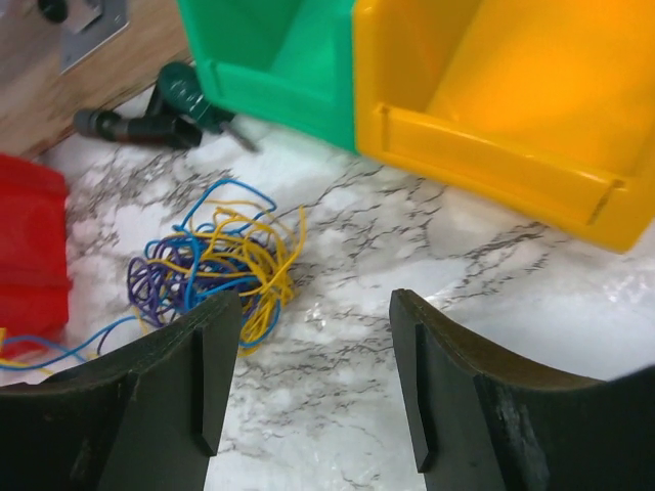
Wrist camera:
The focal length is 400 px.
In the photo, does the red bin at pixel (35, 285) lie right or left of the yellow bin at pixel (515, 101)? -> left
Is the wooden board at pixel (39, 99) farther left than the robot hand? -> yes
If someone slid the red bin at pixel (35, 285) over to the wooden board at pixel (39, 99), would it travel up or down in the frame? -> up
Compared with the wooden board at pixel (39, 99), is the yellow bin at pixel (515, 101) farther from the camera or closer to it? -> closer
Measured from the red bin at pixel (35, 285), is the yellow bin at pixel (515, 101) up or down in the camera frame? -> up
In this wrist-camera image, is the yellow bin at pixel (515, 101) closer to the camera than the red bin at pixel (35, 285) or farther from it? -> closer
